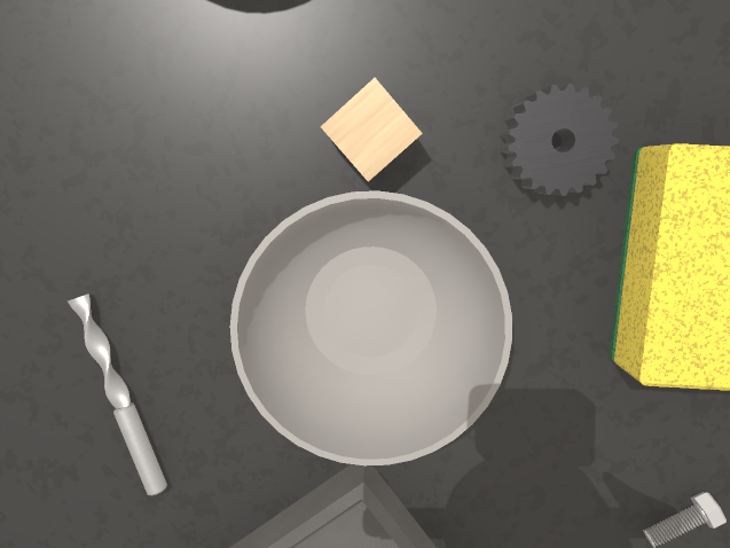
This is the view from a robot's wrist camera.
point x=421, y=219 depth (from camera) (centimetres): 27.9
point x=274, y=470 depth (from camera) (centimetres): 32.7
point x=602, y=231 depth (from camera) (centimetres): 30.7
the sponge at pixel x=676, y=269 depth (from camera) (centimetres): 26.9
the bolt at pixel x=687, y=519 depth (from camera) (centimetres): 31.8
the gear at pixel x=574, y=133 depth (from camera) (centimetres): 28.0
